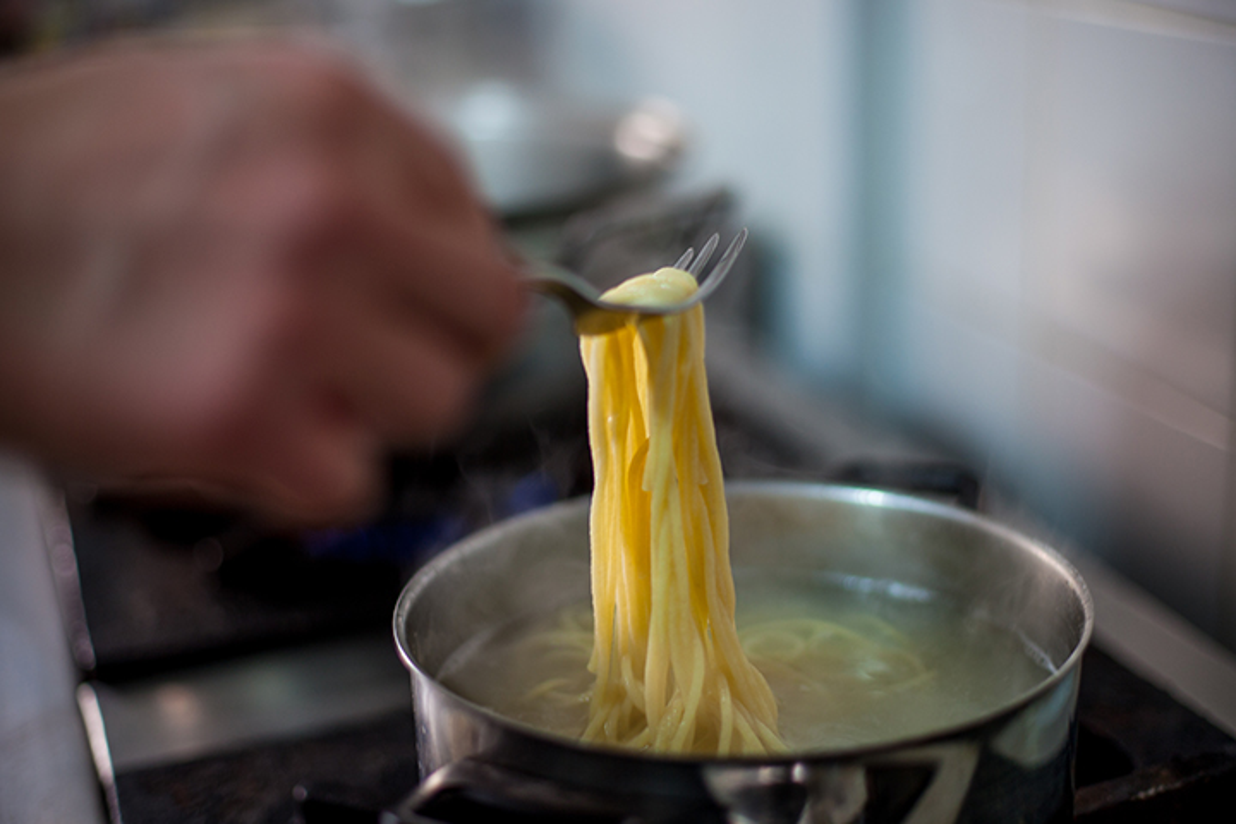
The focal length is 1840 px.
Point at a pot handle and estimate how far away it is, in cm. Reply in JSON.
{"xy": [915, 479], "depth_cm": 68.0}
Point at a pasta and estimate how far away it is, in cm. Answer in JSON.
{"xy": [665, 543], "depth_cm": 54.5}
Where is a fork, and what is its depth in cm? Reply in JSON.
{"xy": [620, 313], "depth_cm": 50.6}
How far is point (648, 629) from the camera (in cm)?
55.1
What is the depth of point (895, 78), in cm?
91.2
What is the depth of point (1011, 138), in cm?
79.5
